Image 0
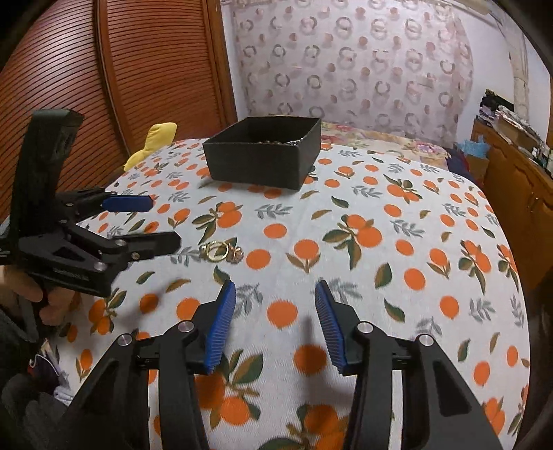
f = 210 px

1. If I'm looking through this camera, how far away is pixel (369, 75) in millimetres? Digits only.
1371
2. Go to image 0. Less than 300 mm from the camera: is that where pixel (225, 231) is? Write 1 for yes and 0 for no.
1
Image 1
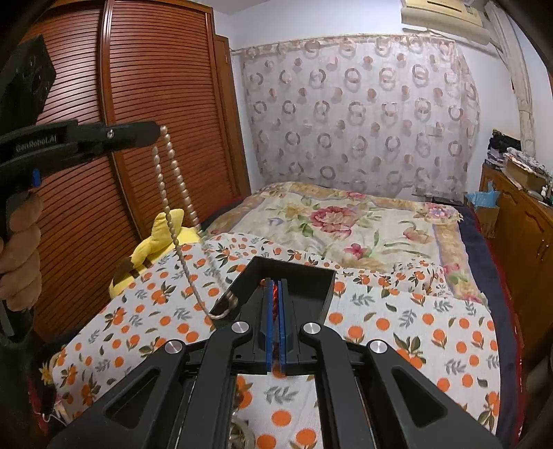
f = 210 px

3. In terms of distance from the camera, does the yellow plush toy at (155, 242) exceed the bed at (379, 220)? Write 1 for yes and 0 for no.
0
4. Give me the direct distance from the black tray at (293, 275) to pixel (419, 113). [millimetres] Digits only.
1912
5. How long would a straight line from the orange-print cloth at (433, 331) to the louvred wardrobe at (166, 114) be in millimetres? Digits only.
1177
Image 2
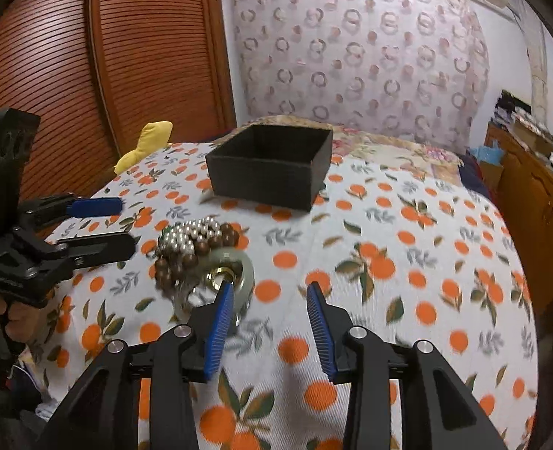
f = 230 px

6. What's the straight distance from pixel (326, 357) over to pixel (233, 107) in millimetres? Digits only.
2409
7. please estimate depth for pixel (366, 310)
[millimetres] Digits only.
158
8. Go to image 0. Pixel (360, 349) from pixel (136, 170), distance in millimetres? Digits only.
488
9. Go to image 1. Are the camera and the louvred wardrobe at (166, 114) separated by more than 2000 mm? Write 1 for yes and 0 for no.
0
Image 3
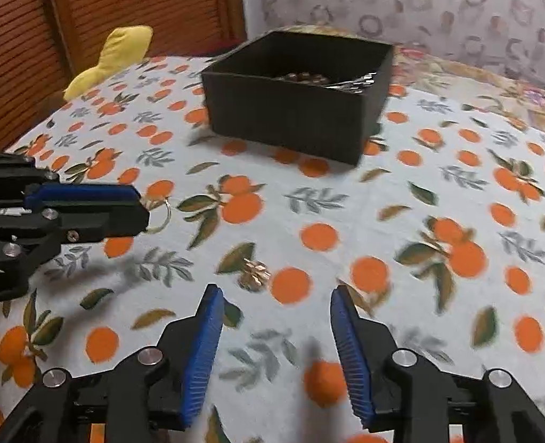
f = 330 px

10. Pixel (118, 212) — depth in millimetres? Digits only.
138
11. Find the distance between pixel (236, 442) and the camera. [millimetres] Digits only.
114
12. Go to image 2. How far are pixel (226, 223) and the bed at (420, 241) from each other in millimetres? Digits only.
205
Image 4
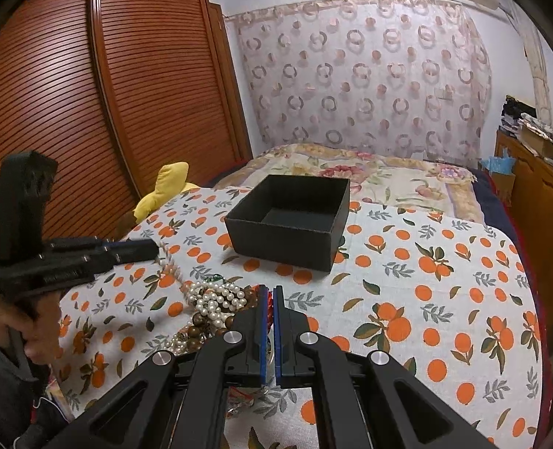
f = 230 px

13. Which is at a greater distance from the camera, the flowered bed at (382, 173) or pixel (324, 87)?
pixel (324, 87)
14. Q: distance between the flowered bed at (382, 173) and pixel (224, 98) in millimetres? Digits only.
982
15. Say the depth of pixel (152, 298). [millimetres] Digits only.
248
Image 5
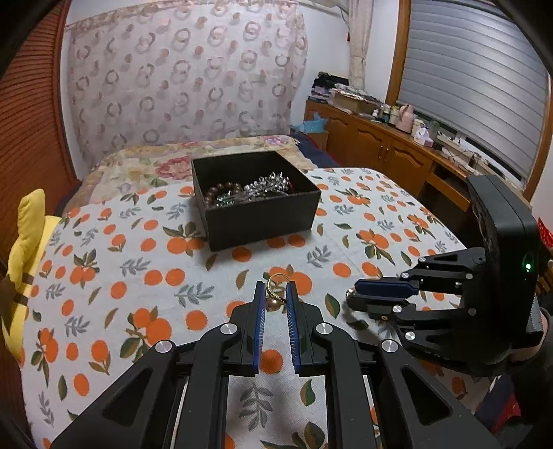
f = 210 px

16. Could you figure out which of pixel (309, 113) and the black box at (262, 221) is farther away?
pixel (309, 113)
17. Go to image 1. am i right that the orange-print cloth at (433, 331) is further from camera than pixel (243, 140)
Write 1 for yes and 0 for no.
0
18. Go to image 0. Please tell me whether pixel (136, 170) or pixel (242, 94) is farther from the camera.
pixel (242, 94)
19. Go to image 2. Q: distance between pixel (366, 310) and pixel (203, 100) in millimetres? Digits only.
1309
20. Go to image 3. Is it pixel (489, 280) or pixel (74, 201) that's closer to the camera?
pixel (74, 201)
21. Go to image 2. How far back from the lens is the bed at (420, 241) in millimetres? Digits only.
207
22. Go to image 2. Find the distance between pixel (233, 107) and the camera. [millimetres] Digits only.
2089
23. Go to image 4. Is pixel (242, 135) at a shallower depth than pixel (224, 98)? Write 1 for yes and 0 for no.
0
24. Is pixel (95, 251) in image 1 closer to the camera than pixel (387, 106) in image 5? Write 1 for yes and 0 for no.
1
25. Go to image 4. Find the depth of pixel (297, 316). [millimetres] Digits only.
95
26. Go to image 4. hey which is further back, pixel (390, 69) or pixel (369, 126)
pixel (369, 126)
